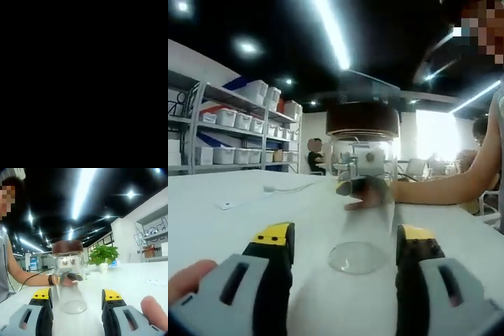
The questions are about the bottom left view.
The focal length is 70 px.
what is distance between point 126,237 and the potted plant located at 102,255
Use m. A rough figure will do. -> Around 2.64 meters, point to point.
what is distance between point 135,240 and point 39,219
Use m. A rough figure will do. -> Around 3.92 meters, point to point.
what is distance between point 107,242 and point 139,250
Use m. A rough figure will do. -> Around 2.79 meters, point to point.
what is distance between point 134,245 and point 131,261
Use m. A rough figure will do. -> Around 0.65 meters, point to point.
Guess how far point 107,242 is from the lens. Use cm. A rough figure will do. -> Estimated at 486 centimeters.
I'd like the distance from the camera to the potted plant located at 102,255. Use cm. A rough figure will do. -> Looks like 72 centimeters.
